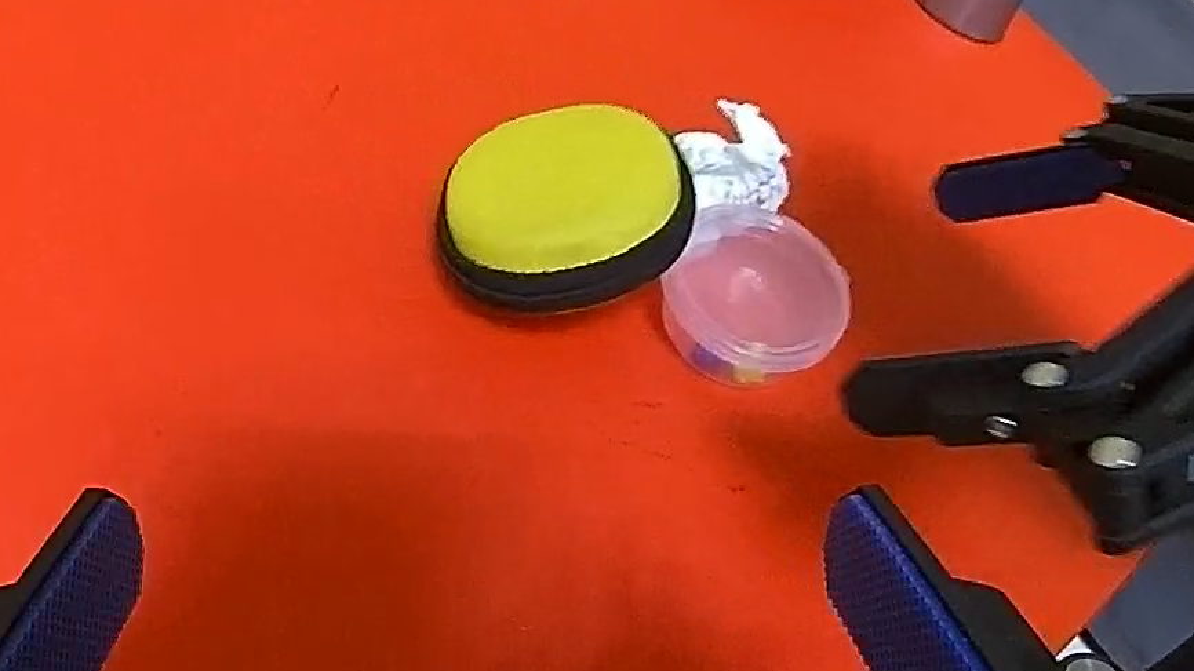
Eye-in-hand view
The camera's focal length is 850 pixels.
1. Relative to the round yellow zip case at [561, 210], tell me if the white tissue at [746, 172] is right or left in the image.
Right
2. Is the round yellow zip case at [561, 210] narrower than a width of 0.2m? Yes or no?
Yes
